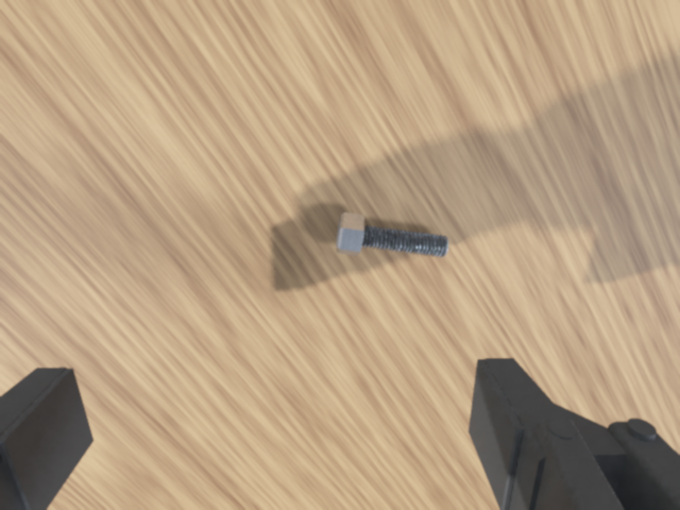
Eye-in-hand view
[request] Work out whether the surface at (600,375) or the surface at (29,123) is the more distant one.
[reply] The surface at (600,375).
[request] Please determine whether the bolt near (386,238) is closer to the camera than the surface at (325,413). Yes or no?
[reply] Yes.
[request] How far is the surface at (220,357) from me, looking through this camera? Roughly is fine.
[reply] 6 inches.
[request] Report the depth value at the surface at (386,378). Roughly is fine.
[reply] 7 inches.
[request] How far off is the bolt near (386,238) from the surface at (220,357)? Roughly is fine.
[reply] 3 inches.
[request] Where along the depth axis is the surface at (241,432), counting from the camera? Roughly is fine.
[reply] 7 inches.
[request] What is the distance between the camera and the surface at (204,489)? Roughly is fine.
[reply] 7 inches.
